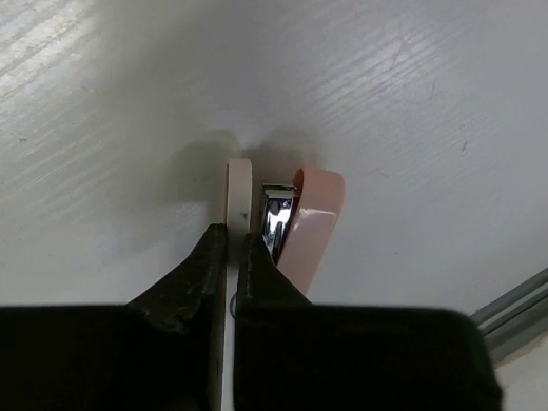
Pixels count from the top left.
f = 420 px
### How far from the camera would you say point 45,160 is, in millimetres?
137mm

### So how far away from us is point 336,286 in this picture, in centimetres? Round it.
21cm

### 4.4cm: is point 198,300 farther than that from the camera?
yes

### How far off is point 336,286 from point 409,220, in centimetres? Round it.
5cm

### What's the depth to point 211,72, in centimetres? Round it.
14cm

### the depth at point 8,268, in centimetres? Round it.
15cm

